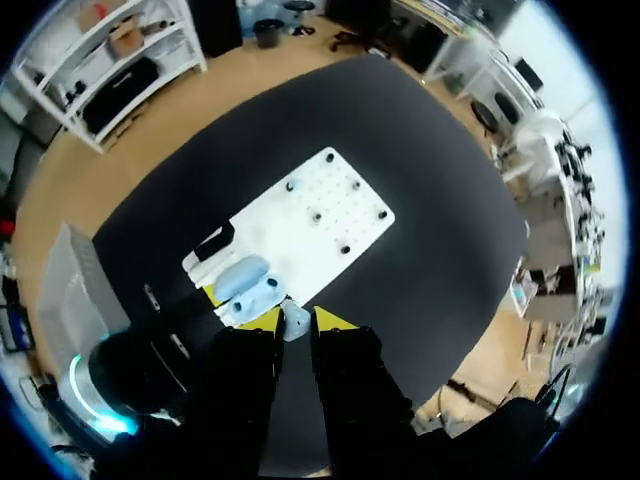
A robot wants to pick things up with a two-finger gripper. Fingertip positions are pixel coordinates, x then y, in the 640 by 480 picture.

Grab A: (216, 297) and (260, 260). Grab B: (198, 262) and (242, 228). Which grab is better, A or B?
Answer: B

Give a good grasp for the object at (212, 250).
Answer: [[210, 232], [227, 256]]

